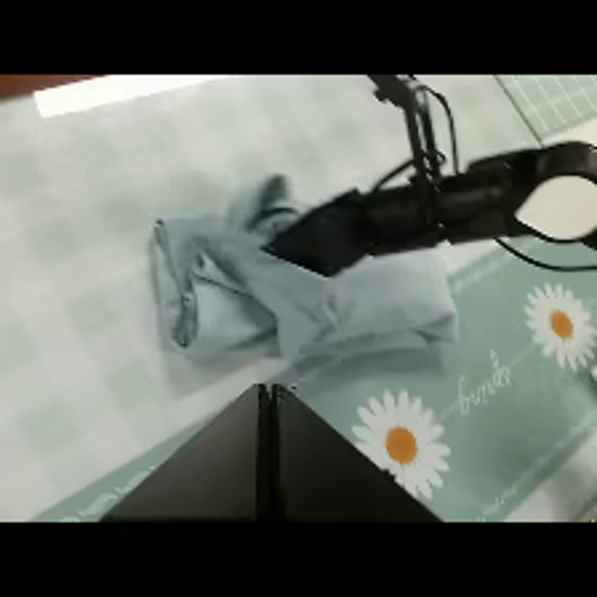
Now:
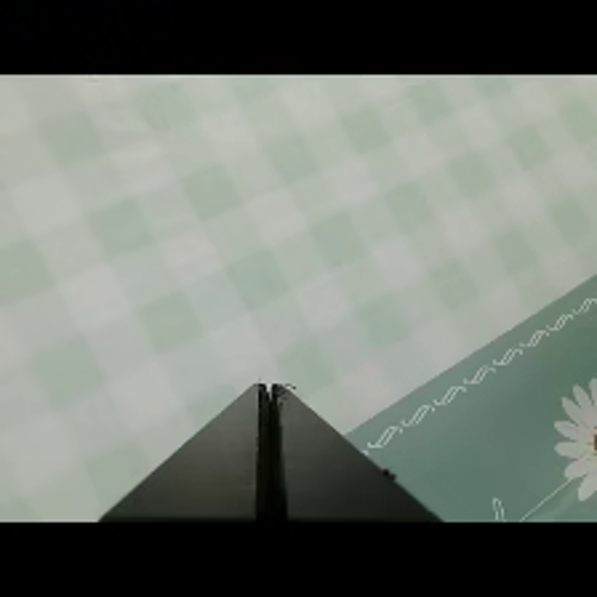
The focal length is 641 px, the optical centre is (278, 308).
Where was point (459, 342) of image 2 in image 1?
[268, 362]
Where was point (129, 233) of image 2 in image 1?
out of view
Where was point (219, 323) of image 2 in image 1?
[52, 349]
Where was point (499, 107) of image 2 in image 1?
[307, 171]
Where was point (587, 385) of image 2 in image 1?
[380, 396]
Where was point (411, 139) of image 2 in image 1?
[229, 197]
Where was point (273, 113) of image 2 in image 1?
[106, 175]
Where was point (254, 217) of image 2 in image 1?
[87, 260]
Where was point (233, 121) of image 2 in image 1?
[70, 181]
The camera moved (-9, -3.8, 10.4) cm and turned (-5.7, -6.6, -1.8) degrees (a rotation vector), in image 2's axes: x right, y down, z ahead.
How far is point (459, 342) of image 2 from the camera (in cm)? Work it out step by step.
Match in image 1: (268, 362)
Lens distortion: small
Without the rotation = (268, 362) rotated by (5.7, 6.6, 1.8) degrees = (341, 299)
Parallax in x = 341 - 459 = -118 px
Pixels from centre = 341 - 278 = 63 px
Depth = (focal length × move right - pixels from centre × move ahead) / parallax = (641 × (-9) - 63 × 10.4) / (-118) = (-5769 - 655.2) / (-118) = -6424.2 / (-118) = 54.4 cm
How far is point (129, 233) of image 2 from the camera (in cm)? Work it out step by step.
Match in image 1: out of view, so can't triangulate
Depth ≈ 47.7 cm
